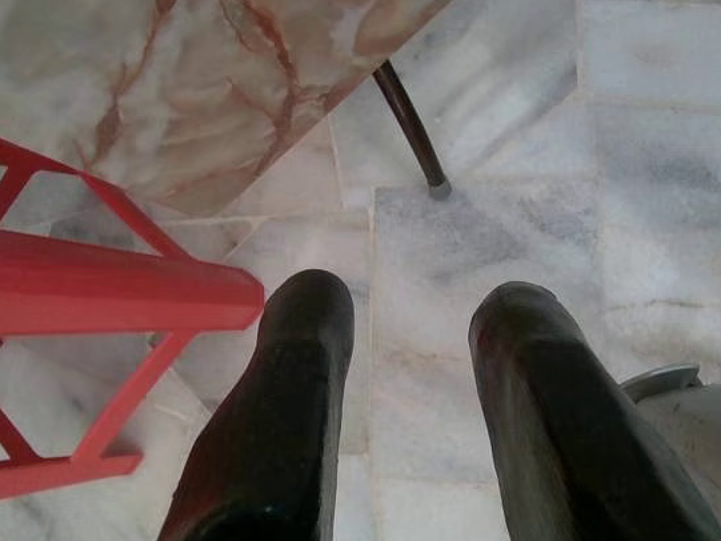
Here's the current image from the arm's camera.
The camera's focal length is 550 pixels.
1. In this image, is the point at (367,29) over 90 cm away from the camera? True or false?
False
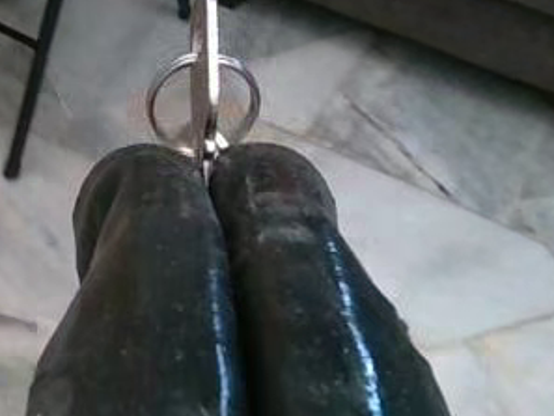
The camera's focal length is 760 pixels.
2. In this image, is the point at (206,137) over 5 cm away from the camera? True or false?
True
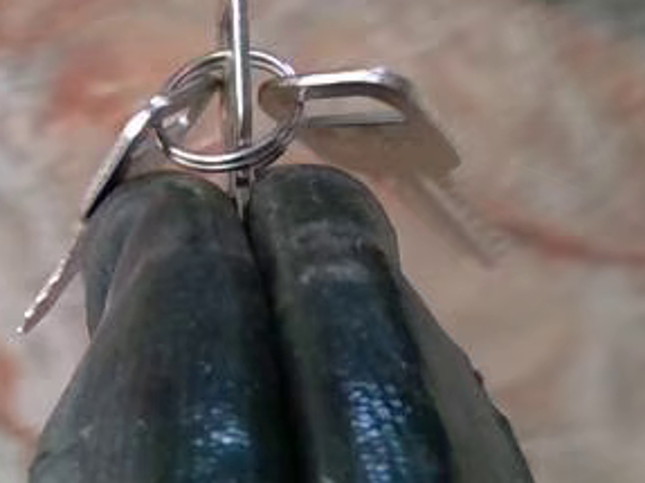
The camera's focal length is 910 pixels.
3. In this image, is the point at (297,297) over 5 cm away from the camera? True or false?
True
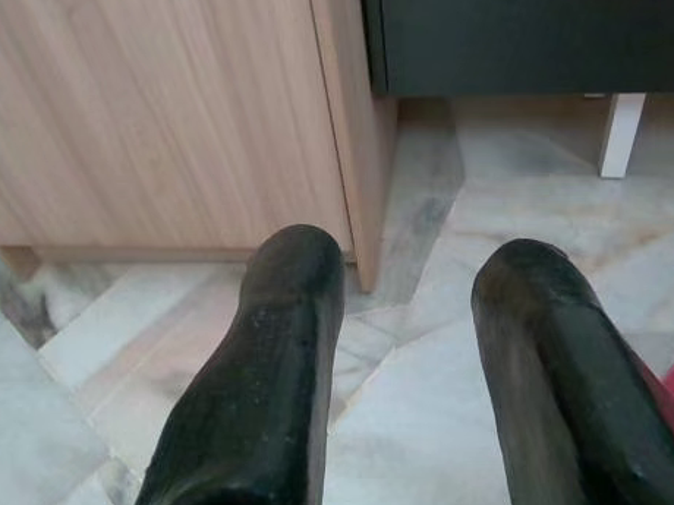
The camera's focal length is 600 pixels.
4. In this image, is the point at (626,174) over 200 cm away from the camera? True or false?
False
